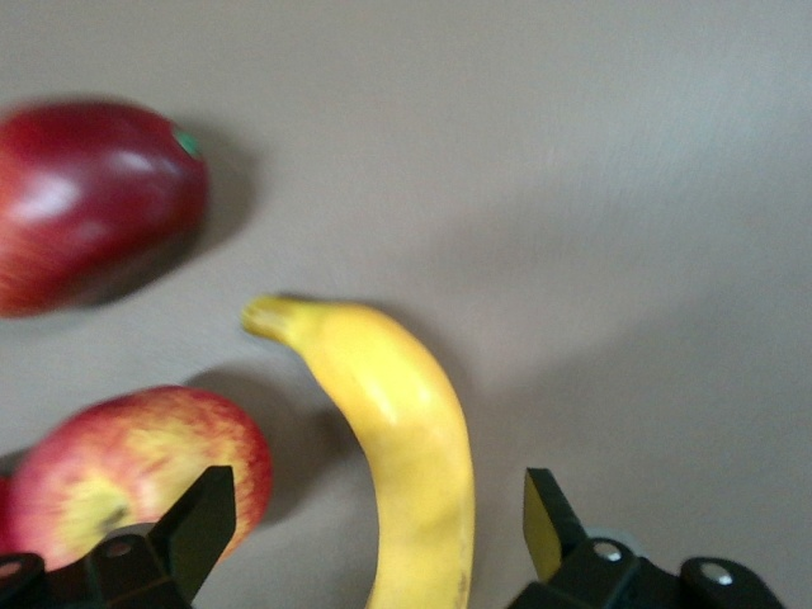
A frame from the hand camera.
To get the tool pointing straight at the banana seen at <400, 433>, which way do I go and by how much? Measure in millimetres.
right: 7, up: 20

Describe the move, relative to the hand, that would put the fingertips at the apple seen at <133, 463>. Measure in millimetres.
left: 72, up: 18, back: 18

